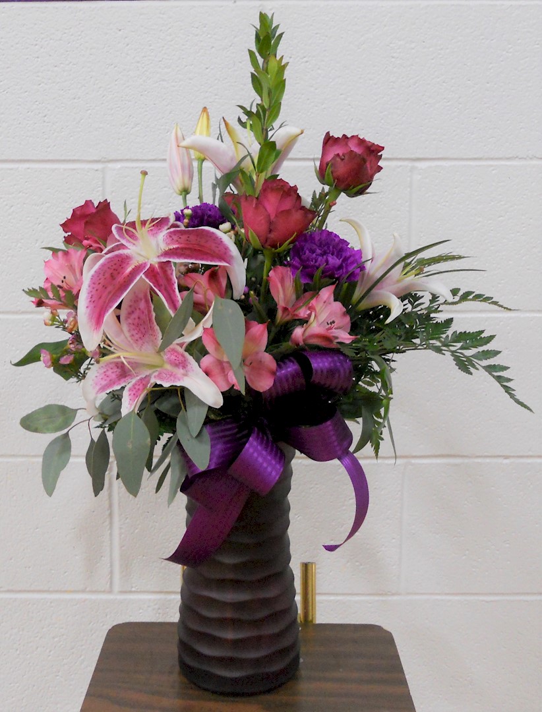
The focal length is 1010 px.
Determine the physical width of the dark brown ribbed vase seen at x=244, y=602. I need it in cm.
13.5 cm

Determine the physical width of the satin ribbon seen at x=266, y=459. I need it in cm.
19.0 cm

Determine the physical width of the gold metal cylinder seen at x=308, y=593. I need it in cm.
2.2 cm

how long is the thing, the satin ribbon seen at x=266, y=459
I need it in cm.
29.4 cm

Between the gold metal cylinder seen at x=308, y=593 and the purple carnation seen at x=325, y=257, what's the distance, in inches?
22.3 in

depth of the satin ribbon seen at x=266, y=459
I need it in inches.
43.0 in

